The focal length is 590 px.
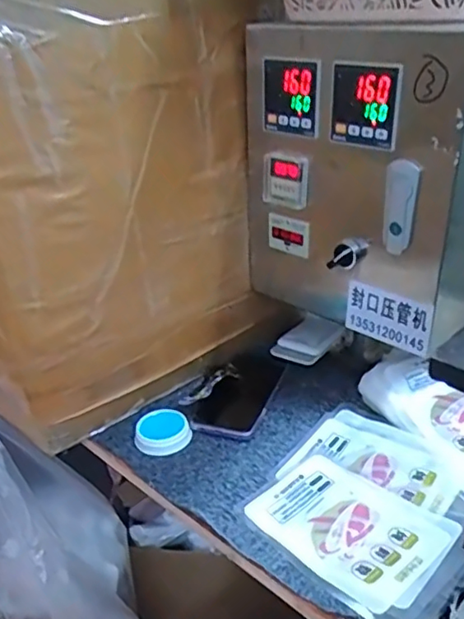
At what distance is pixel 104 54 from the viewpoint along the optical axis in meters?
0.515

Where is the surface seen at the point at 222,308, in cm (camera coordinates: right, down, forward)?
(-1.1, -0.1, 71.5)

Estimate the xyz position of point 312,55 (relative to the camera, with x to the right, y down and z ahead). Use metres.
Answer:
(0.075, -0.234, 0.560)

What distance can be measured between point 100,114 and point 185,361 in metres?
0.303

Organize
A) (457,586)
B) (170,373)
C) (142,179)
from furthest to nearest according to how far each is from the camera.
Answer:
(170,373) > (142,179) > (457,586)

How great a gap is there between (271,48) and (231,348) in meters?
0.346

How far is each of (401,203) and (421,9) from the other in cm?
15.8

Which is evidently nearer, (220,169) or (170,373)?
(220,169)

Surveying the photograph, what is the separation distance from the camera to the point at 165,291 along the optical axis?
65.4 cm

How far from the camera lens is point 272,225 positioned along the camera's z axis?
661mm

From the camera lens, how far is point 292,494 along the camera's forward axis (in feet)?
1.844

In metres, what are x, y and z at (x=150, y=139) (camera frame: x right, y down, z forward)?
(-0.077, -0.159, 0.566)

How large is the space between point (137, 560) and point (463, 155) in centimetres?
83.9

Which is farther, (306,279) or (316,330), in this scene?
(316,330)

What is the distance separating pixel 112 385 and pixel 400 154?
0.379 m

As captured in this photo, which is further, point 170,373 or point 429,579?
point 170,373

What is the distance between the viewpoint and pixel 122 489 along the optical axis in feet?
4.128

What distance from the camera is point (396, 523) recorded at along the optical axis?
1.710 feet

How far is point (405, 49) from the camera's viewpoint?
0.494m

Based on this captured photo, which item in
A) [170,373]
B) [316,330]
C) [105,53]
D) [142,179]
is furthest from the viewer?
[316,330]

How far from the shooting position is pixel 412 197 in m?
0.537

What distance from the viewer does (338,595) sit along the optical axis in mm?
466

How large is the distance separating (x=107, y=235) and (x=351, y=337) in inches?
13.21
